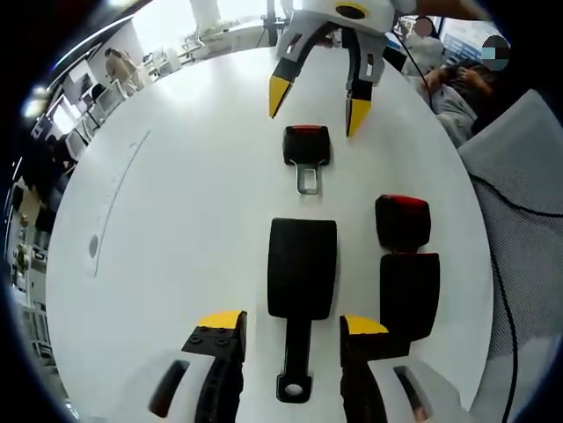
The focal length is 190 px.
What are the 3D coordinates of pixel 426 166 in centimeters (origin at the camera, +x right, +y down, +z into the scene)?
(18.0, -7.6, 18.8)

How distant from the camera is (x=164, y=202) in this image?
188mm

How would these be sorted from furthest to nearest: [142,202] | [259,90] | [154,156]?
[259,90] → [154,156] → [142,202]

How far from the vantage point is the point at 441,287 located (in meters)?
0.137

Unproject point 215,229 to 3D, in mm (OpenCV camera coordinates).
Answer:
(-72, 4, 172)

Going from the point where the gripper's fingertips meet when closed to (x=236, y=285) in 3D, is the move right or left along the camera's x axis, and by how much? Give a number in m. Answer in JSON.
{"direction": "left", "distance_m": 0.050}

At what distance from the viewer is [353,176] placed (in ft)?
0.606

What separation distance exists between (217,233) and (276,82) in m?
0.166

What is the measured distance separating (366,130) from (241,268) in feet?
0.739

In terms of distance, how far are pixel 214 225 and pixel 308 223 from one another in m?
0.095

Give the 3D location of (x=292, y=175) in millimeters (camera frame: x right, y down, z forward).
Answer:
(3, -51, 188)

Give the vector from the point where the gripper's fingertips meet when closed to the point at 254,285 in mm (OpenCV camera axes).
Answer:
(-33, -6, 36)

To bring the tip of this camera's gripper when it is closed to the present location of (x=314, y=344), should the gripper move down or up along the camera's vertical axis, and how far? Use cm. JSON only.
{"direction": "down", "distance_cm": 4.0}

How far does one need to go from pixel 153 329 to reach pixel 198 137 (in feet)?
0.821

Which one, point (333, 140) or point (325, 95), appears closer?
point (333, 140)

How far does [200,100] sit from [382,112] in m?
0.326

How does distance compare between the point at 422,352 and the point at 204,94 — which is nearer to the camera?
the point at 422,352

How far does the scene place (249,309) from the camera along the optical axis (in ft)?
0.474

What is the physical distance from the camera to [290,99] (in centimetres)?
24.3

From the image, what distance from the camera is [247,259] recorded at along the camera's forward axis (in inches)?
6.30

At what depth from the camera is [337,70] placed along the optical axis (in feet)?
0.945

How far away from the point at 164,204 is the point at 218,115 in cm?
16.0

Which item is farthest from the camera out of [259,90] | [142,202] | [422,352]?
[259,90]

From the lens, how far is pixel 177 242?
0.169m

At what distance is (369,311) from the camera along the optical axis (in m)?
0.137

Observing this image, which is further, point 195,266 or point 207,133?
point 207,133

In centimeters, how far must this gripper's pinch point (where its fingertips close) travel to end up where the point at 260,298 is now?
4.3
